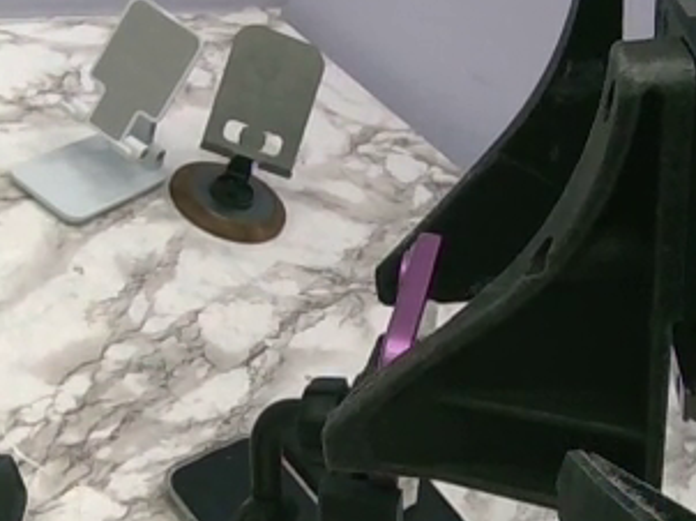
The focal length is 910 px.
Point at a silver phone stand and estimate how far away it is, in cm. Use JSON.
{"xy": [100, 174], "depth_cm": 65.9}
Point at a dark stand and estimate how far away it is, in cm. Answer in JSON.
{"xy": [222, 199], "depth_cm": 69.6}
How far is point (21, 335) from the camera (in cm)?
53.2
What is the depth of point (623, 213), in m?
0.171
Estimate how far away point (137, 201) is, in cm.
66.6
